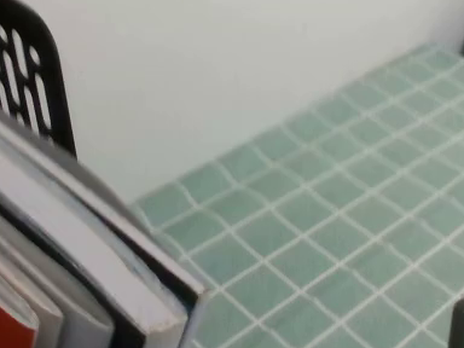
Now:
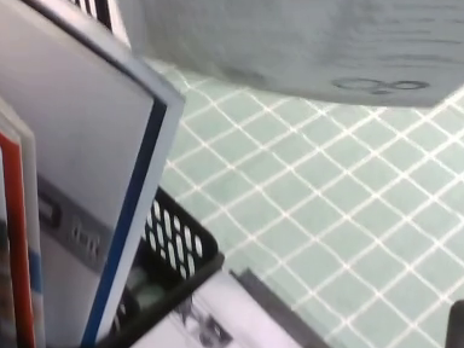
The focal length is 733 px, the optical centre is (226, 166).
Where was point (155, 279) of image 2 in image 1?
out of view
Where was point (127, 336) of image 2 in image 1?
out of view
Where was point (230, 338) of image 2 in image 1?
out of view
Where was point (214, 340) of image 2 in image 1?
out of view
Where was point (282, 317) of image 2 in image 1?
out of view
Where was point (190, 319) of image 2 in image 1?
out of view
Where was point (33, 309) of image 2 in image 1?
out of view
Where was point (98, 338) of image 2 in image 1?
out of view
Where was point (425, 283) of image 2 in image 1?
out of view
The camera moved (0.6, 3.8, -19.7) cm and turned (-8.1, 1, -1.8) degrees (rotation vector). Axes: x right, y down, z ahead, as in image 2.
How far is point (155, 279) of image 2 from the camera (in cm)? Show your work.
In image 1: out of view, so can't triangulate
Estimated depth ≈ 64.6 cm
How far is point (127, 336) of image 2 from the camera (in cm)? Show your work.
In image 1: out of view, so can't triangulate
Estimated depth ≈ 50.8 cm
